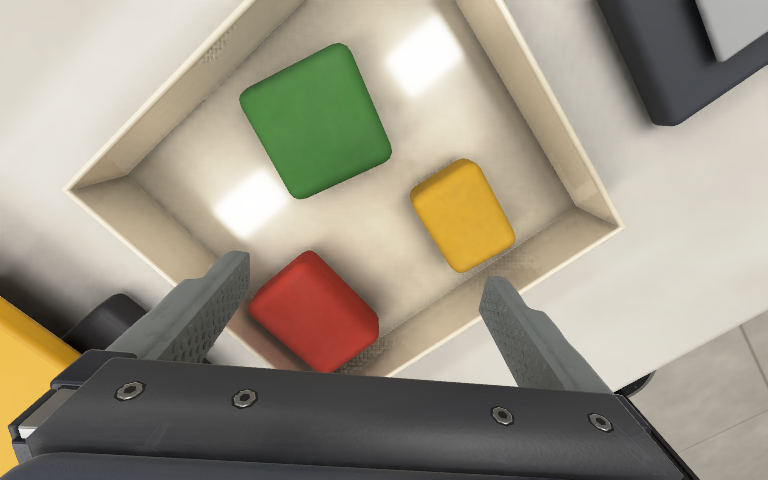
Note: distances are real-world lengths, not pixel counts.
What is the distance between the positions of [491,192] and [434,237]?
0.05 meters

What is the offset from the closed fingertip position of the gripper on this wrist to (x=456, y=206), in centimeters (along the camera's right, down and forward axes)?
(5.4, -4.2, 5.6)

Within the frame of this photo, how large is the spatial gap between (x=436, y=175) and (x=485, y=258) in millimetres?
66

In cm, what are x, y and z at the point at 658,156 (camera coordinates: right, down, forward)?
(20.2, -6.1, 25.0)

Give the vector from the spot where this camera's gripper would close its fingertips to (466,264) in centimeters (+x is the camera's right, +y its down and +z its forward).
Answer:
(6.4, -0.3, 7.2)

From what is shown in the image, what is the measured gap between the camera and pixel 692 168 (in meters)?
0.25

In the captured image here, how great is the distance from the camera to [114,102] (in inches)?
8.91

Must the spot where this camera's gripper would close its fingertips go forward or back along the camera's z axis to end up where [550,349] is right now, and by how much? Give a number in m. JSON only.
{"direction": "back", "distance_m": 0.051}

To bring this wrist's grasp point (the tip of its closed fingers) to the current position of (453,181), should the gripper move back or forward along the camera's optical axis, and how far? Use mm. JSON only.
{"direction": "forward", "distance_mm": 51}

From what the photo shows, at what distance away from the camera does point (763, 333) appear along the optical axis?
1.29 metres

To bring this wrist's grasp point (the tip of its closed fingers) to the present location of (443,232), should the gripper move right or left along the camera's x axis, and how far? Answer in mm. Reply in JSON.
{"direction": "right", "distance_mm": 47}

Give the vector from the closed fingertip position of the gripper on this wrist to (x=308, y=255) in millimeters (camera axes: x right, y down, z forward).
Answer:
(-48, -9, 86)

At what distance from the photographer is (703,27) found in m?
0.20

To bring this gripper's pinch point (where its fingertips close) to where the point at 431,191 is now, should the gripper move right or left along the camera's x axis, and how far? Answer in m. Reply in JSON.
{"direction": "right", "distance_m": 0.037}

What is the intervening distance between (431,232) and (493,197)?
46 mm

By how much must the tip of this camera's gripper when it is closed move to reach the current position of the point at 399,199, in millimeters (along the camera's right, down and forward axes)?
(19, -50, 88)

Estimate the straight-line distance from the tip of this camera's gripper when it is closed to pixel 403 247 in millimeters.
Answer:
106

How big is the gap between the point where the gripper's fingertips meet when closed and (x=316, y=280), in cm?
8.5

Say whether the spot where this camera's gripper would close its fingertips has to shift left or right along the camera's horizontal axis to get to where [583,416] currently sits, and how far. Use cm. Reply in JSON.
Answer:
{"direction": "right", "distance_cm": 4.8}

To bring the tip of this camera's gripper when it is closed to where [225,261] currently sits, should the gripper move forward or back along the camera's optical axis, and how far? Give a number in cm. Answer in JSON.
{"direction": "back", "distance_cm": 2.1}
